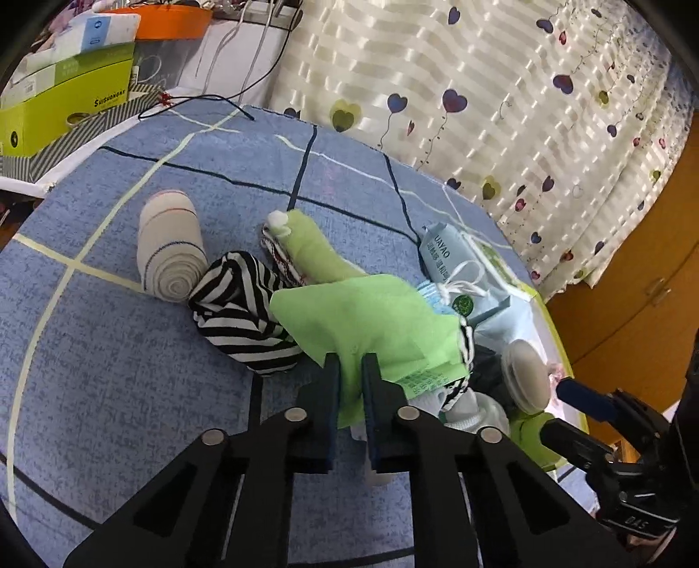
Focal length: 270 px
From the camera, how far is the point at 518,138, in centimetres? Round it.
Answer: 53 cm
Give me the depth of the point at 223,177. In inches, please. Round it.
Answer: 10 in
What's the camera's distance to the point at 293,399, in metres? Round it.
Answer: 0.15 m
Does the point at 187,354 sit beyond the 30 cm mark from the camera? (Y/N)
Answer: N
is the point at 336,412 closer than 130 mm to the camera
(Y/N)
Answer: Y
